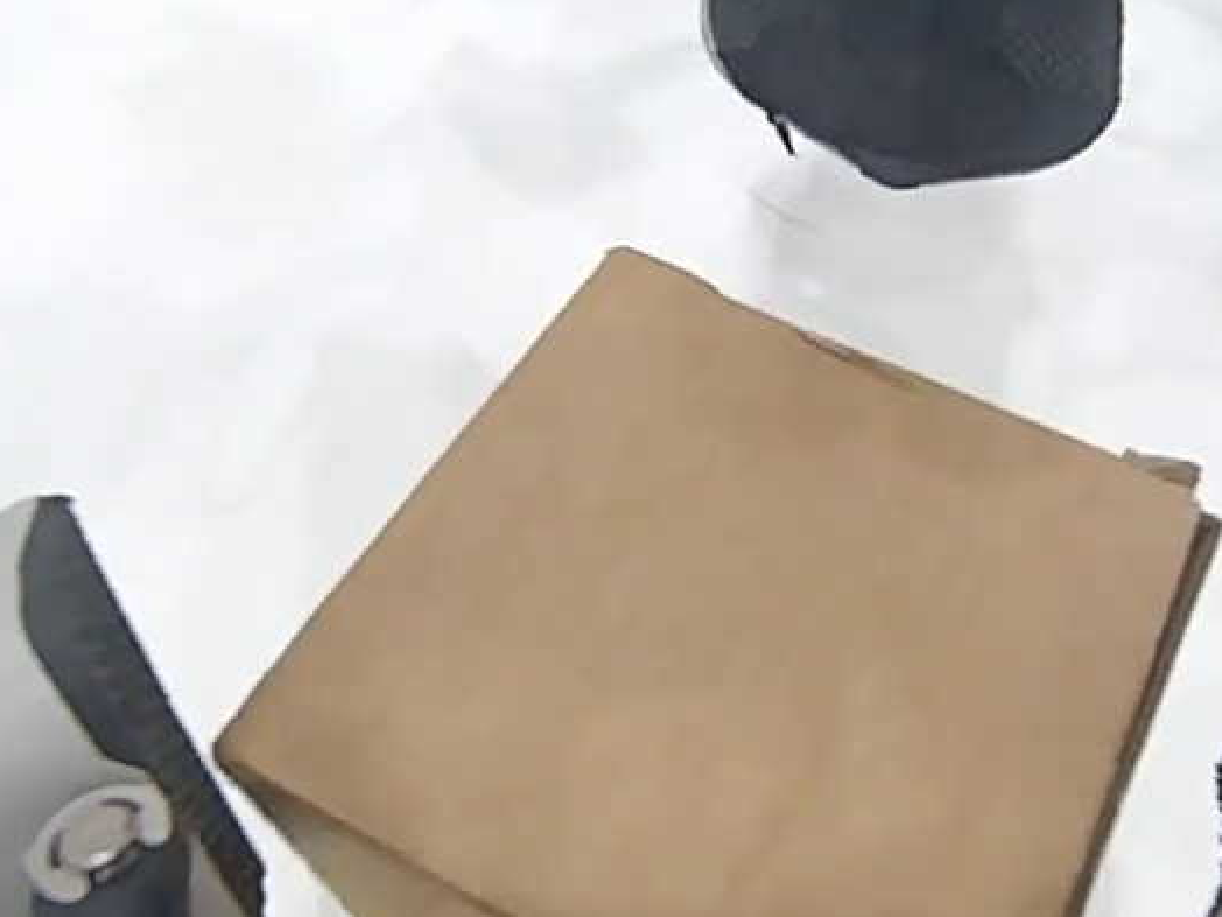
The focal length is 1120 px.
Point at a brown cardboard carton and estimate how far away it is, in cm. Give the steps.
Location: (719, 719)
Endpoints: (347, 574), (1092, 865)
Size in the image = √((1092 − 347)² + (865 − 574)²) = 800 px
Physical size ≈ 7.9 cm
Distance from the camera = focal length × physical size / size in the image = 1120 × 7.9 / 800 = 11.1 cm
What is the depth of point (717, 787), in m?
0.106
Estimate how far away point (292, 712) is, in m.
0.107
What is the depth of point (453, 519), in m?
0.119
